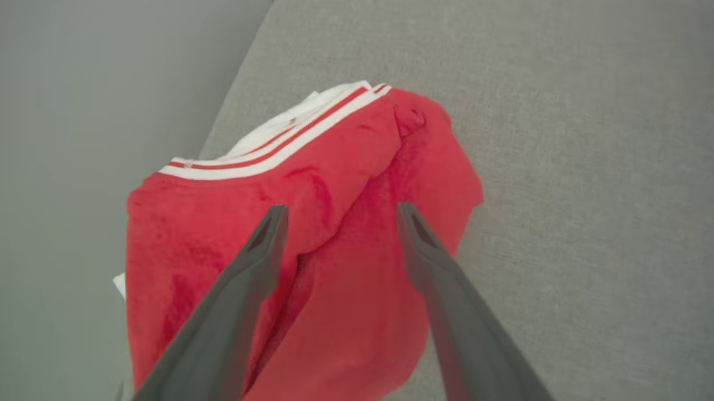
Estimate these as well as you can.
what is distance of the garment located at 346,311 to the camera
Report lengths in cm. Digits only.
14.6
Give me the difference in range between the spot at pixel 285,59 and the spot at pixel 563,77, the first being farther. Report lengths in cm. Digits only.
4.6
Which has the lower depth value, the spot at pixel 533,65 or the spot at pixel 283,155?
spot at pixel 283,155
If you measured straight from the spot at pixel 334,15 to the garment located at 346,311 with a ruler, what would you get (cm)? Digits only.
25.6
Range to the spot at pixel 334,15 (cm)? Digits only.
25.7
